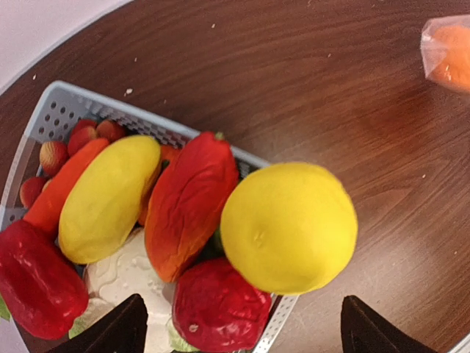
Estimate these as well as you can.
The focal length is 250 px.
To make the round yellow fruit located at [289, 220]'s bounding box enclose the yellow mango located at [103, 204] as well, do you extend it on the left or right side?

left

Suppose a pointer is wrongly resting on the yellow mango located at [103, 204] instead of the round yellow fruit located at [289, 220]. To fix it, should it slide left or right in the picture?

right

